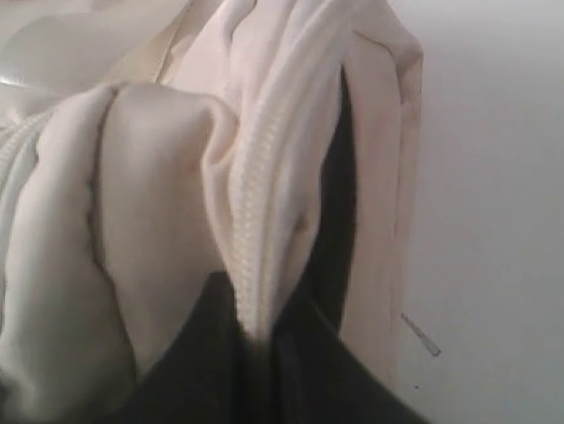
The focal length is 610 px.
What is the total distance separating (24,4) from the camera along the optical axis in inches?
13.39

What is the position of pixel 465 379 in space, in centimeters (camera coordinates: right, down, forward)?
(8.2, 7.5, 28.6)

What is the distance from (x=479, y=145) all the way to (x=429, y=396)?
0.12 metres

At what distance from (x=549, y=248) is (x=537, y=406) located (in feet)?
0.23

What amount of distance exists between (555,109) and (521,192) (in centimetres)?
4.5

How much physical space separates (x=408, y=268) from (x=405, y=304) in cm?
1.7

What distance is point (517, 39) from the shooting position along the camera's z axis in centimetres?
31.3

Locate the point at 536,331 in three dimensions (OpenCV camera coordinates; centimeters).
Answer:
(11.2, 5.3, 28.6)

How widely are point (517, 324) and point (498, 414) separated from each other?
0.04 metres

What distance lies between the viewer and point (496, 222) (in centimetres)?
29.7

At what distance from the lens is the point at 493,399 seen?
0.28 metres

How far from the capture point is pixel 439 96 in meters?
0.31

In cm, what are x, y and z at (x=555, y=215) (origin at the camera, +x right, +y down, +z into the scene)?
(12.6, 0.1, 29.4)

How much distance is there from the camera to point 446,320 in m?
0.29

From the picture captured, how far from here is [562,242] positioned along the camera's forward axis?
291 mm

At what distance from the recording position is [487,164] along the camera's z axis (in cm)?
30.3

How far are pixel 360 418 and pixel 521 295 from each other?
0.24 m

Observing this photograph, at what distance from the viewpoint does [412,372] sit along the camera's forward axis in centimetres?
29.0
